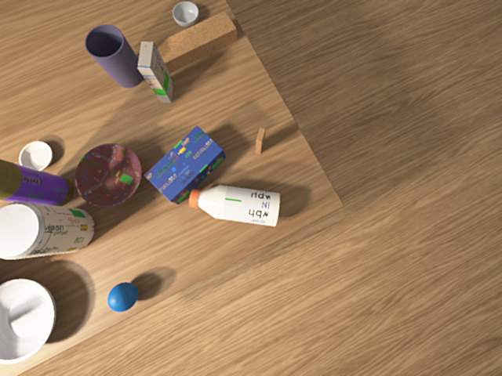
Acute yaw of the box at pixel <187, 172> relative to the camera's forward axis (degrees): 42°
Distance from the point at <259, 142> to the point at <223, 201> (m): 0.11 m
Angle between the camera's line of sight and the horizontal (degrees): 80°
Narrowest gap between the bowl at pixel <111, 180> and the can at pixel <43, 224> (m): 0.02 m
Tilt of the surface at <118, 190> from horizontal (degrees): 1°
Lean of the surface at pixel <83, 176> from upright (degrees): 35°
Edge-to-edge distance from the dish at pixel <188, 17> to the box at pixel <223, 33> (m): 0.02 m
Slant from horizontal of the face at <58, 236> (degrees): 90°
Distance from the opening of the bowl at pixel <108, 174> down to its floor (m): 0.03 m
